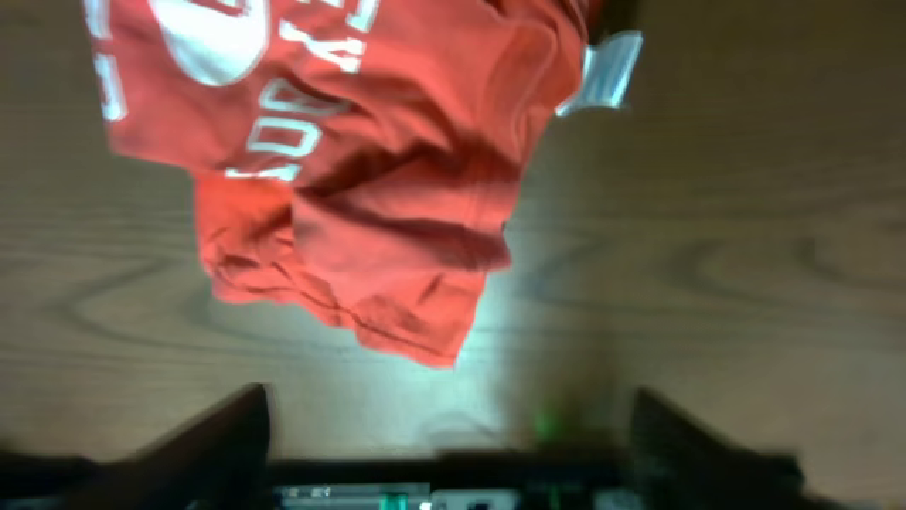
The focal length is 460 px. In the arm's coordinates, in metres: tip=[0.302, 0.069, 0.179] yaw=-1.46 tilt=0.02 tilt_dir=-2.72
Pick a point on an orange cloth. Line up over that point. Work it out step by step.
Orange cloth: pixel (350, 133)
Spot straight below the gripper: (448, 201)
Gap right in the image ≈ -0.046 m
Gap up in the image ≈ 0.029 m
Image right, in the arm's axes = (cos(yaw), sin(yaw)) = (cos(-1.46), sin(-1.46)) = (0.111, -0.994)
Image up, in the arm's axes = (-sin(yaw), cos(yaw)) = (0.994, 0.111)
Move = gap right × image right + gap up × image up = -0.046 × (0.111, -0.994) + 0.029 × (0.994, 0.111) = (0.024, 0.049) m
New position = tip + move = (0.302, 0.069) + (0.024, 0.049) = (0.326, 0.118) m
Length of the move = √(0.024² + 0.049²) = 0.055 m
Lined up to begin with (within 0.02 m)? 0.055 ≥ 0.02, so no
